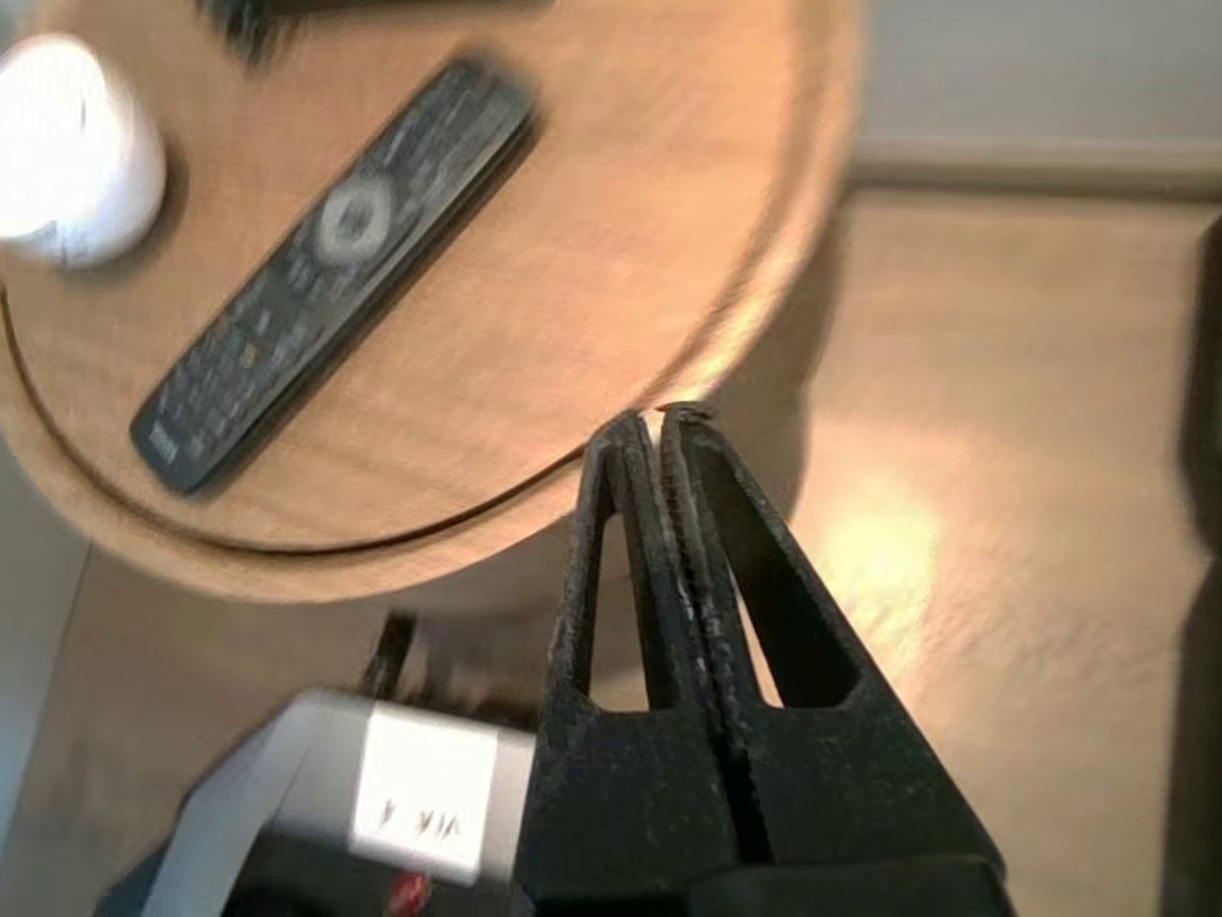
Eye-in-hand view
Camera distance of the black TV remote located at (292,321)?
About 34.9 cm.
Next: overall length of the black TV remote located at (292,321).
21.9 cm end to end.
